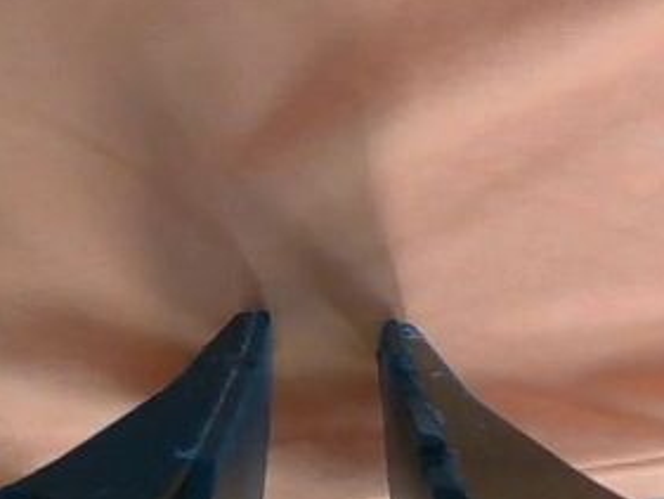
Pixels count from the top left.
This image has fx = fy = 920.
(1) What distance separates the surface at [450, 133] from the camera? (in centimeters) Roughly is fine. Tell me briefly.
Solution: Around 14 centimeters.
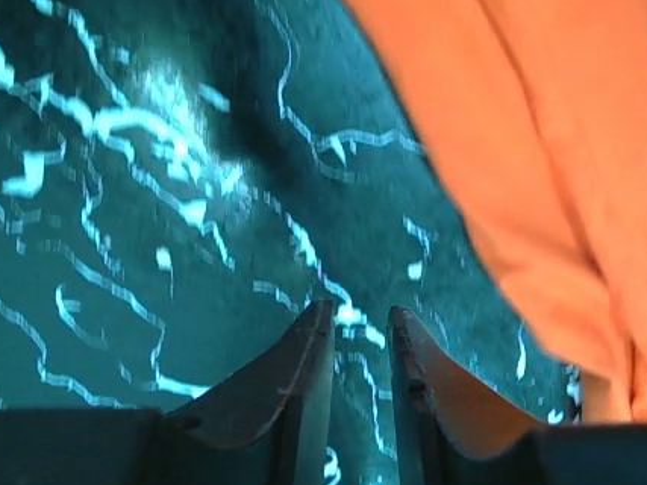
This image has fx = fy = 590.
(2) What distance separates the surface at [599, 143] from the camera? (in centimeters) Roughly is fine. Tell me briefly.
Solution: Around 19 centimeters.
